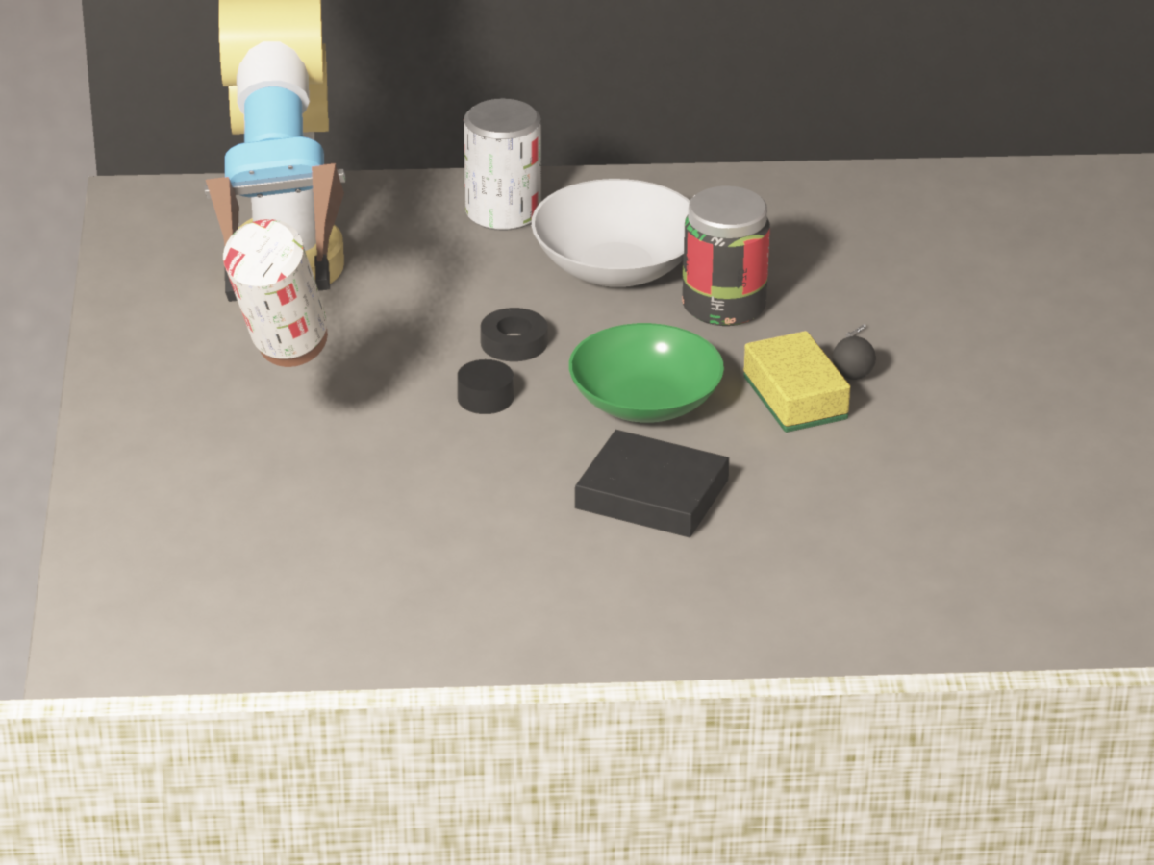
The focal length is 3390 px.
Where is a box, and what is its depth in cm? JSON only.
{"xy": [652, 482], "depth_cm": 292.1}
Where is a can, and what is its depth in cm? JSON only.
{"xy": [502, 163], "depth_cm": 325.6}
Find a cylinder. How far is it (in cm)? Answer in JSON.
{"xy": [485, 386], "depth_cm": 303.9}
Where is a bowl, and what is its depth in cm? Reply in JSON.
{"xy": [613, 231], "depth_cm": 328.9}
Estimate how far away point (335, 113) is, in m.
3.56
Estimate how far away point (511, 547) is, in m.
2.89
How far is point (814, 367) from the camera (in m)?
3.05
